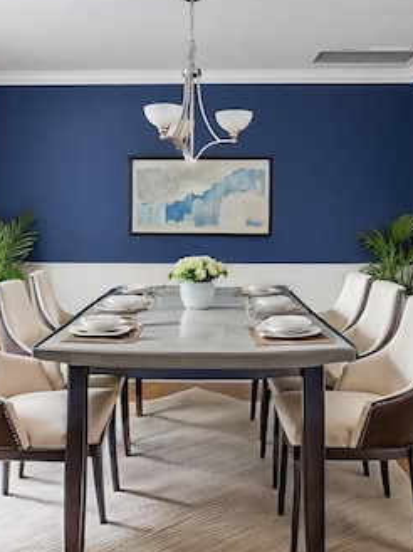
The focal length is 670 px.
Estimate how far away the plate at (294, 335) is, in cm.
265.6
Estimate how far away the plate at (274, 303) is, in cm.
354.7
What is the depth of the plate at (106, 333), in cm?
270.2
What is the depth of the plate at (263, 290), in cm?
417.2
